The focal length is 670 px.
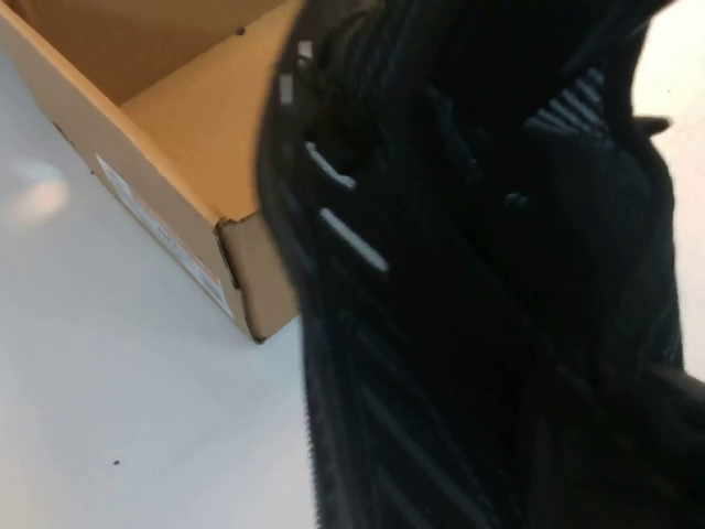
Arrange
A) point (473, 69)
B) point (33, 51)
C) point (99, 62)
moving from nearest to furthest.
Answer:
point (473, 69), point (33, 51), point (99, 62)

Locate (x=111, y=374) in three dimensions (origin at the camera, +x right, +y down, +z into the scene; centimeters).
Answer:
(-13.2, 5.3, 37.6)

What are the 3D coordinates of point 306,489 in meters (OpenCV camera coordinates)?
(-0.021, 0.108, 0.345)

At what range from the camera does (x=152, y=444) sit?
35.8 centimetres

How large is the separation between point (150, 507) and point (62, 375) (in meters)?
0.092

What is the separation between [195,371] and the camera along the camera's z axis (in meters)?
0.376

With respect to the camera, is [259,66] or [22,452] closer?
[22,452]

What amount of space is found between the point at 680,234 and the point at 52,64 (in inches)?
14.06

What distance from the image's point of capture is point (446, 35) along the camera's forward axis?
11.9 centimetres

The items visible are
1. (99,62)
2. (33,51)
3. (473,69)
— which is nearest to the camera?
(473,69)

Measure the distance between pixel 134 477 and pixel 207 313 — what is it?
0.319 feet

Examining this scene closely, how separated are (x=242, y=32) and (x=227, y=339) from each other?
236 millimetres

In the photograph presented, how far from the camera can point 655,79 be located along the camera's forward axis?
1.513 feet

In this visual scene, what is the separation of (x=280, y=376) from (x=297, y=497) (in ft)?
0.216

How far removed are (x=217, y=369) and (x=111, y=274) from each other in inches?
3.62

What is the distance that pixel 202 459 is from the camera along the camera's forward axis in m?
0.354

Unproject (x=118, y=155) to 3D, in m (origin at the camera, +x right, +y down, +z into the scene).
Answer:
(-0.112, -0.060, 0.327)

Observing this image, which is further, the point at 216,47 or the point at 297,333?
the point at 216,47

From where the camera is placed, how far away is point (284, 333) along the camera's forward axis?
0.385 m

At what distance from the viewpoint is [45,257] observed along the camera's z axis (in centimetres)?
41.1

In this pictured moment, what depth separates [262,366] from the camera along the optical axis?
1.235ft

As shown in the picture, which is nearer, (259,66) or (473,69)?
(473,69)

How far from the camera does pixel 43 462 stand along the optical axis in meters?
0.354
